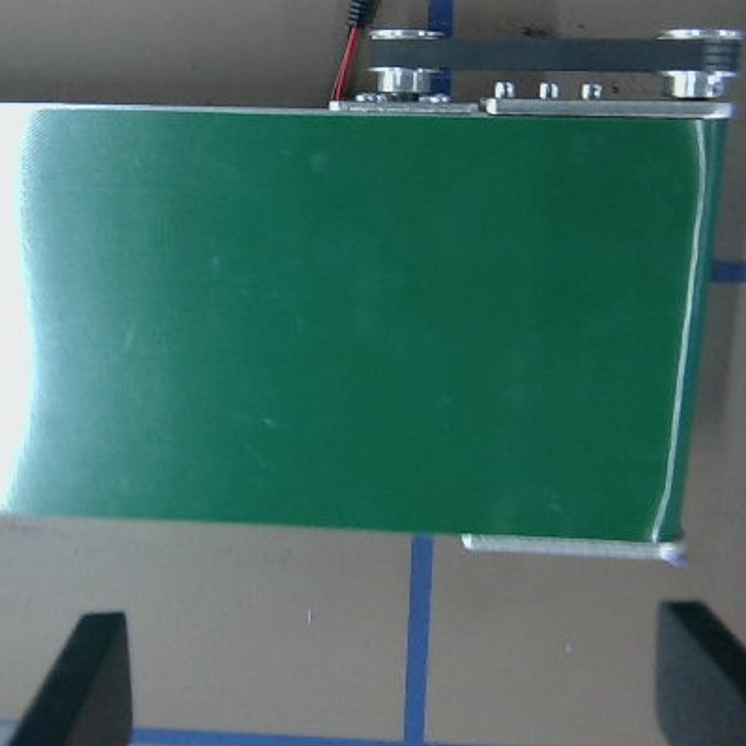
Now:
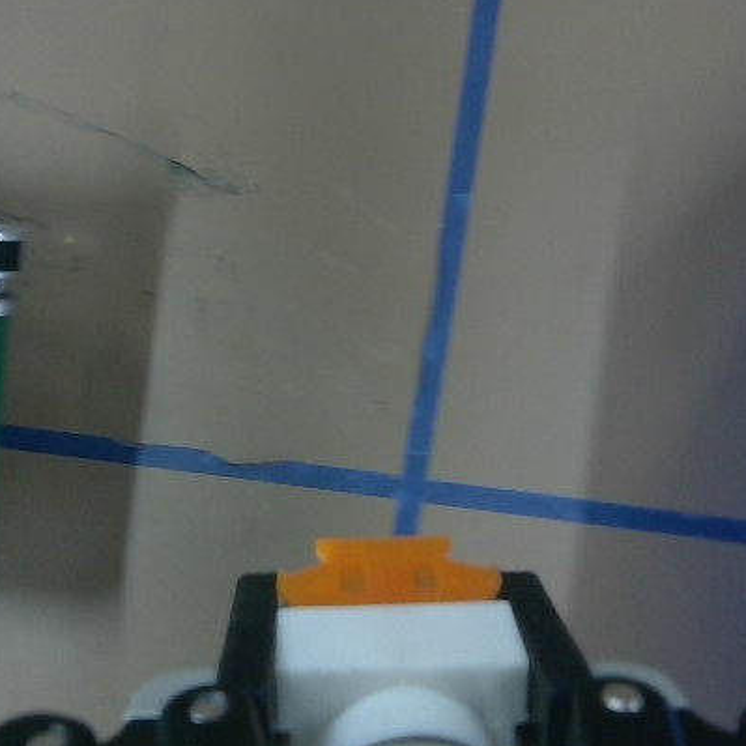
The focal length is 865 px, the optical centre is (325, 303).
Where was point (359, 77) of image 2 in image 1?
out of view
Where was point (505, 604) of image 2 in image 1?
on the gripper
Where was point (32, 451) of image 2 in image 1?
hidden
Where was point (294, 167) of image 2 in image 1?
out of view
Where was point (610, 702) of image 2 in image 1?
on the gripper
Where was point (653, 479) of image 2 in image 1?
out of view
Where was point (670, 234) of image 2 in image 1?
out of view
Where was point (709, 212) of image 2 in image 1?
out of view
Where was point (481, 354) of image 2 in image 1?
out of view
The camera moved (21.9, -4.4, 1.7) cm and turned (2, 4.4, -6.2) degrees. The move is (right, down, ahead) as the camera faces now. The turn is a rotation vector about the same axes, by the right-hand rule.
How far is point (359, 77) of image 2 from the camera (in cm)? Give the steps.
Match in image 1: out of view, so can't triangulate
Depth by eye ≈ 32.4 cm
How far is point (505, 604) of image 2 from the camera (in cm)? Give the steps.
Match in image 1: it moves with the camera, so can't triangulate
Depth by eye ≈ 13.8 cm
